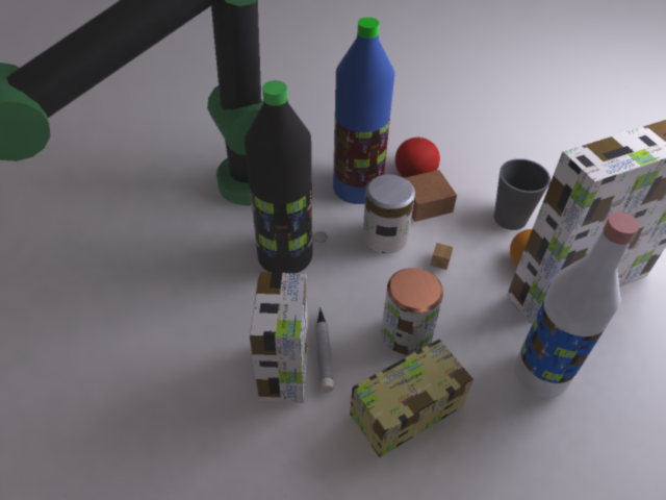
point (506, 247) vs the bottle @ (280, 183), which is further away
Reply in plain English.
Point (506, 247), it's more distant.
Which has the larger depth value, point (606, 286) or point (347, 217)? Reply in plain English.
The farther one is point (347, 217).
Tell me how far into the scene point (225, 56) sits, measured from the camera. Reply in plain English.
860 millimeters or so.
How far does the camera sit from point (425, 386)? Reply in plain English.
Maybe 744 millimeters.
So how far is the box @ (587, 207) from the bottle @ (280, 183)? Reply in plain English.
approx 380 millimeters
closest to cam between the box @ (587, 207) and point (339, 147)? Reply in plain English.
The box @ (587, 207), it seems.
